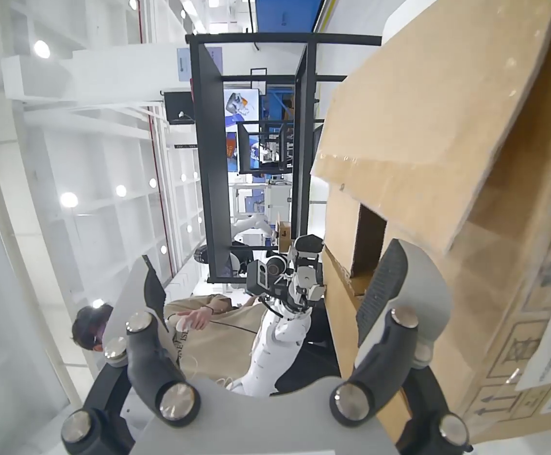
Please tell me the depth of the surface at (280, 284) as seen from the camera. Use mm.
507 millimeters.
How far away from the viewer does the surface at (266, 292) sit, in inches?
18.9 inches.
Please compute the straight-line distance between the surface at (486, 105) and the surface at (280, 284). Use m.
0.465 meters.
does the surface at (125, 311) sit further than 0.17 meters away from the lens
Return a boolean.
False
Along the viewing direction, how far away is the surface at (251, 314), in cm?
98.2 centimeters.
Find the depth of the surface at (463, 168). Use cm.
8.7 centimeters.
